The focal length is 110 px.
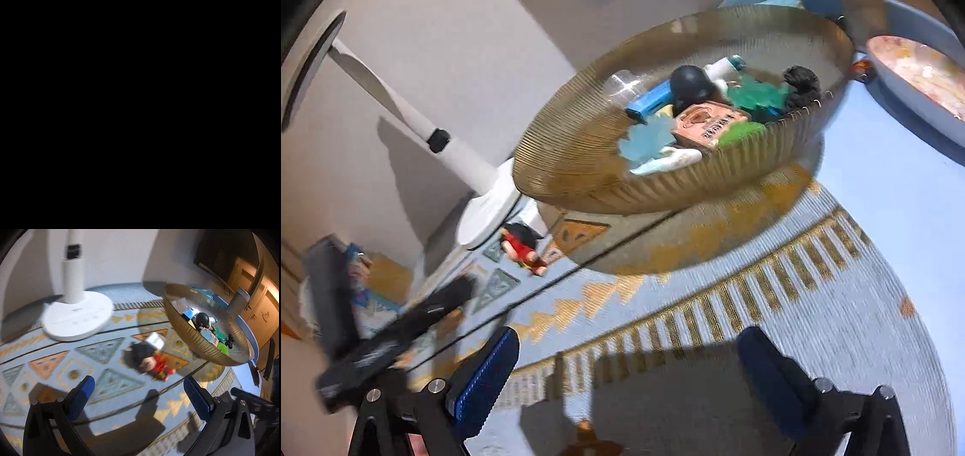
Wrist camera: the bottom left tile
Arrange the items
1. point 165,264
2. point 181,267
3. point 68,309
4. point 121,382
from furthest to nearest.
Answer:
point 181,267 → point 165,264 → point 68,309 → point 121,382

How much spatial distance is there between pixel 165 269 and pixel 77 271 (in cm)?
28.6

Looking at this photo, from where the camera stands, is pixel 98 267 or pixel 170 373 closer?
pixel 170 373

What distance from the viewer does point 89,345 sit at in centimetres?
16.0

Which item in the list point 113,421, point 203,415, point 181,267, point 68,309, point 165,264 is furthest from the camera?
point 181,267

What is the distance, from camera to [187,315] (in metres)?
0.238

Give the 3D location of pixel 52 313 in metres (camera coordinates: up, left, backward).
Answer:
(0.066, 0.176, -0.161)

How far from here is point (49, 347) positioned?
137 millimetres

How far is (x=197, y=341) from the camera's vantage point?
0.452 feet

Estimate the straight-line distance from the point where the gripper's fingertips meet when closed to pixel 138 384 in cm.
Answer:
2.1

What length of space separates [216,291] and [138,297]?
0.601 metres

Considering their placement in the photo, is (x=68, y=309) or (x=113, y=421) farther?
(x=68, y=309)

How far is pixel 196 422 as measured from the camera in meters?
0.116

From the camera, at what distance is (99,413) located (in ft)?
0.346

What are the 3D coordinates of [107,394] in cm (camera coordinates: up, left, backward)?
(-6.2, 3.9, -12.3)

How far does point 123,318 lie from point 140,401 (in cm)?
16.1

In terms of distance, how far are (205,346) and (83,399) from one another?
0.521 feet

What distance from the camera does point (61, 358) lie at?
0.437 ft

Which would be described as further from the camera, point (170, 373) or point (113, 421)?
point (170, 373)

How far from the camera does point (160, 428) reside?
0.350ft

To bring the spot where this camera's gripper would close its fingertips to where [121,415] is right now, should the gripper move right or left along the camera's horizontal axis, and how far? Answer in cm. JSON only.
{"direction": "left", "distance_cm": 2.0}

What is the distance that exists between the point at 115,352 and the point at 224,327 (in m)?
0.339

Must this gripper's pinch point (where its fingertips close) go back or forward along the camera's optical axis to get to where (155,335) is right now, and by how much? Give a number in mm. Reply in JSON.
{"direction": "forward", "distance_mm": 37}

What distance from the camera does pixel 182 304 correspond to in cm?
23.8

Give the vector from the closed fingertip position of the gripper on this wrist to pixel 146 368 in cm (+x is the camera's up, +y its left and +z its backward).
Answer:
(0.4, -1.2, -1.1)

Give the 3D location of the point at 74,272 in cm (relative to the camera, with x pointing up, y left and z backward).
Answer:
(13.7, 12.0, -13.8)

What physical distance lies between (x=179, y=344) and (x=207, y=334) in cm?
6.8
